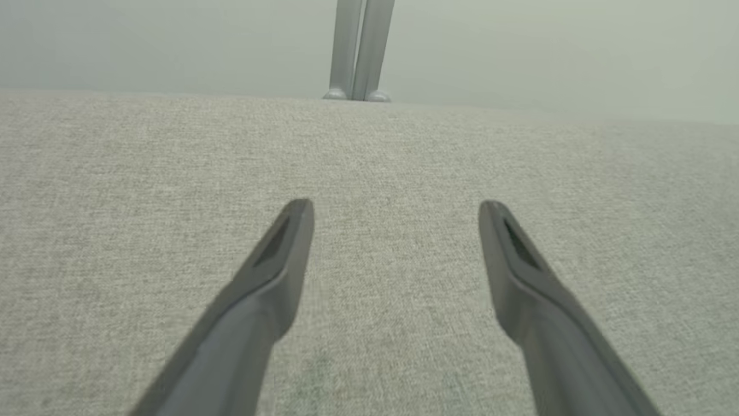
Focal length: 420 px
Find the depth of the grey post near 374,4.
55.1 cm.
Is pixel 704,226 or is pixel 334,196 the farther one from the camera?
Pixel 704,226.
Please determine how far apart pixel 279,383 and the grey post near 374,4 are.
53.2 cm.
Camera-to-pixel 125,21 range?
50.6 cm.
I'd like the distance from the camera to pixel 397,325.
16.0 cm.
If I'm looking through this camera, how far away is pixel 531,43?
62.9 cm.
